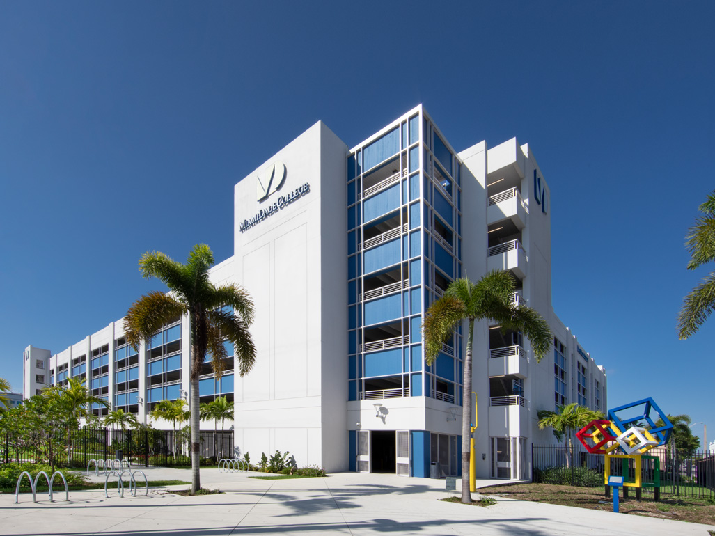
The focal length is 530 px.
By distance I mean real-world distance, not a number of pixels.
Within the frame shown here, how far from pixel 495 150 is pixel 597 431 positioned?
20.4 m

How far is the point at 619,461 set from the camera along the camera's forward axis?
35.3 meters

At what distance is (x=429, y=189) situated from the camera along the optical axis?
31.6m

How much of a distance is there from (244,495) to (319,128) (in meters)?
22.0

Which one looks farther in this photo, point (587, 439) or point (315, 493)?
point (587, 439)

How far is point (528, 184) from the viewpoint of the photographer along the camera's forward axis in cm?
3661

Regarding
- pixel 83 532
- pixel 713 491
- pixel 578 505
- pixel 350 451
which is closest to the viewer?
pixel 83 532

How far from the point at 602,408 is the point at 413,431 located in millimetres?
58672

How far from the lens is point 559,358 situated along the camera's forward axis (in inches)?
1743

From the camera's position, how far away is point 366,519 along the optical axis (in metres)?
14.5

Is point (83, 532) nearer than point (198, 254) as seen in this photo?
Yes

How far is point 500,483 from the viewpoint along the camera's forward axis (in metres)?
26.7

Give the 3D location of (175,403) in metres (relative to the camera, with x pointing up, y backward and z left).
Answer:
(-10.88, -42.58, 14.60)

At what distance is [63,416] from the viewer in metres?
27.0

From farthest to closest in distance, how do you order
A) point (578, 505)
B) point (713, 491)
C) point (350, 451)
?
point (350, 451) > point (713, 491) > point (578, 505)

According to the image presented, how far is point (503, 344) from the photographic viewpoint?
1407 inches

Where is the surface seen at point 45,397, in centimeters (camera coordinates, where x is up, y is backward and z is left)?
(-684, -2822, 1654)

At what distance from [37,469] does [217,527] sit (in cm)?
1168

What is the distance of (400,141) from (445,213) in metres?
5.40

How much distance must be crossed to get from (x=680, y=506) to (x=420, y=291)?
15464mm

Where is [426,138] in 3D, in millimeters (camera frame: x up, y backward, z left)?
(7978, -32170, -4241)

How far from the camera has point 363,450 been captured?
30847mm
